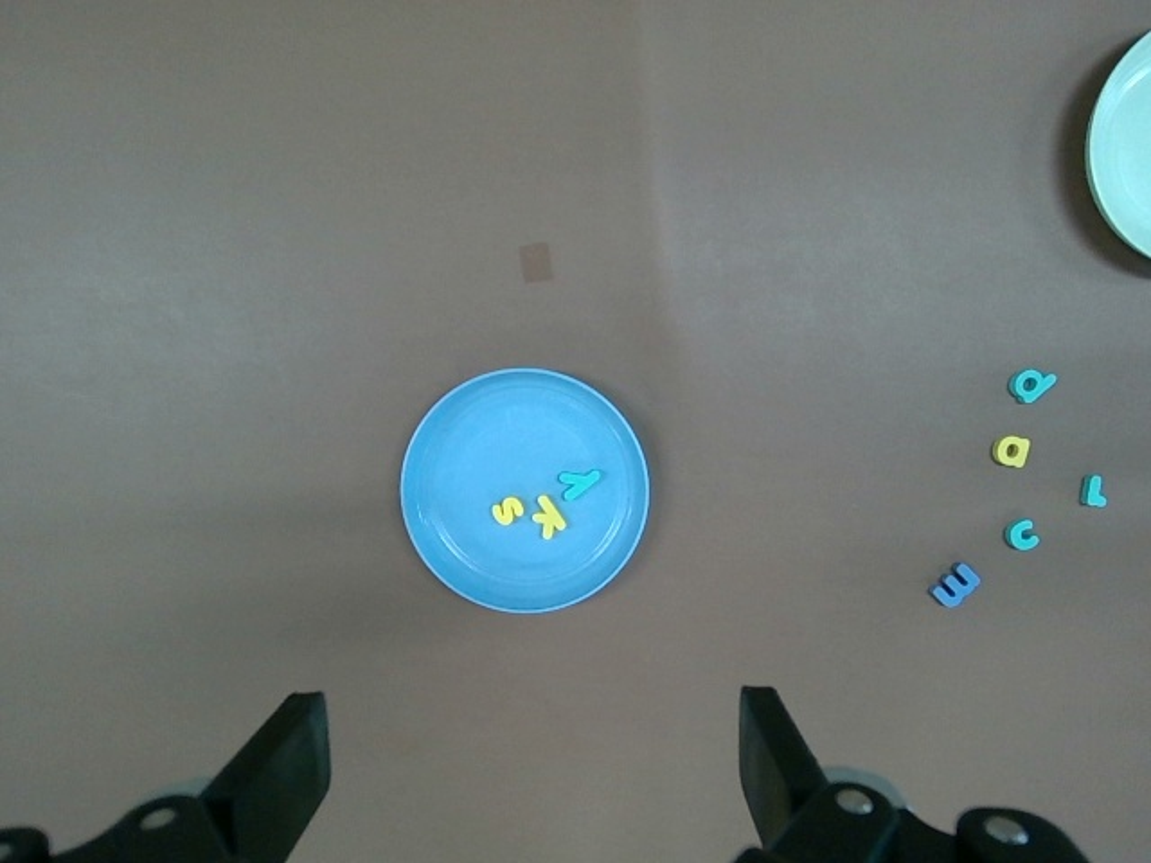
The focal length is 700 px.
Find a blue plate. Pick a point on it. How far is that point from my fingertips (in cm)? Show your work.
Where the fingertips would meet: at (537, 702), depth ~ 16.4 cm
Blue plate: at (526, 489), depth ~ 57.2 cm
Ahead = object depth - fingertip depth = 57.2 - 16.4 = 40.8 cm
Right of the fingertips ~ -3.5 cm
Down from the fingertips ~ -2.1 cm
Straight-line distance = sqrt(ahead**2 + right**2 + down**2) = sqrt(40.8**2 + (-3.5)**2 + (-2.1)**2) = 41.0 cm
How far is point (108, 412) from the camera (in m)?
0.574
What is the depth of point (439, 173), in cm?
55.3
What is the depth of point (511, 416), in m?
0.566
